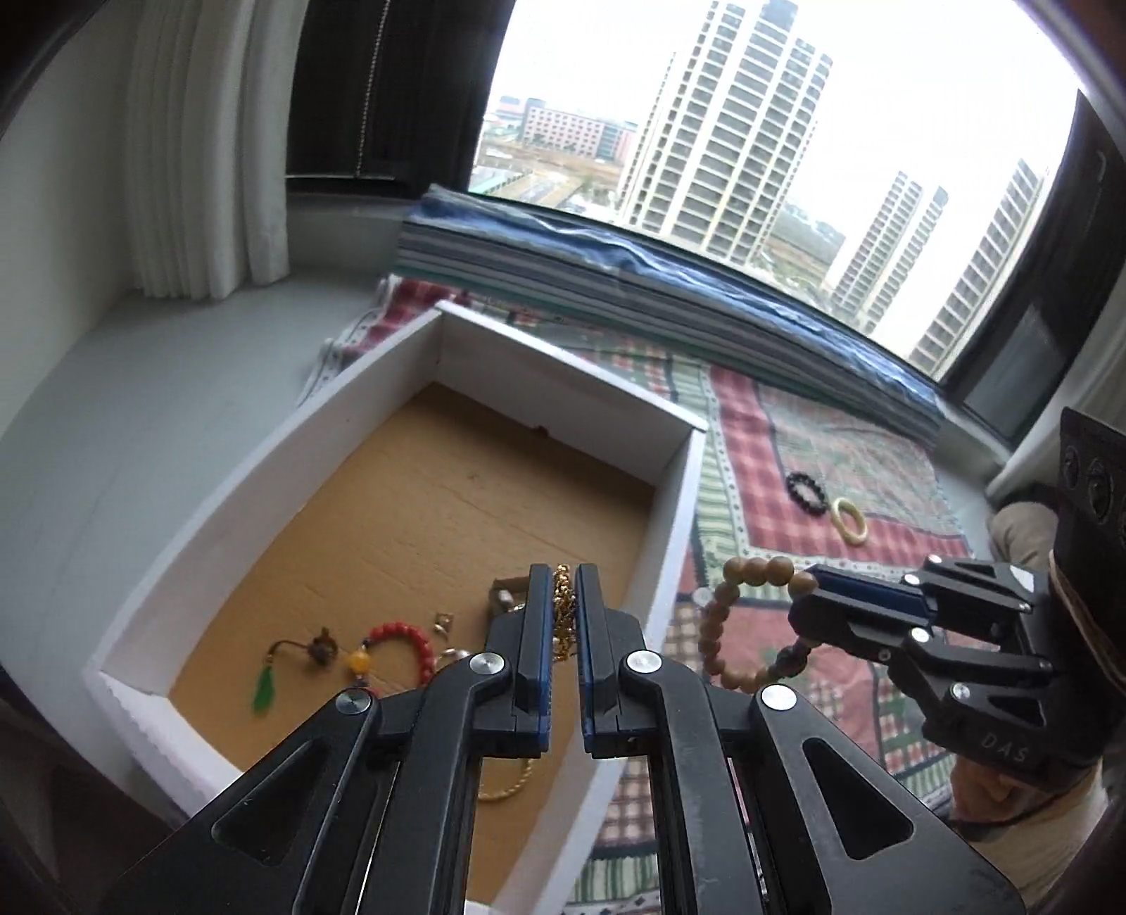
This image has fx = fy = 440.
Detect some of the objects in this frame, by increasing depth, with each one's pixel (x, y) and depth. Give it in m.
1. green tassel pendant: [264, 697]; 0.234 m
2. red bead bracelet: [359, 661]; 0.270 m
3. white drawer box: [531, 382]; 0.450 m
4. gold bracelet: [839, 506]; 0.550 m
5. black bead bracelet: [794, 481]; 0.560 m
6. blue striped fabric: [559, 264]; 0.608 m
7. plaid patchwork cloth: [758, 433]; 0.609 m

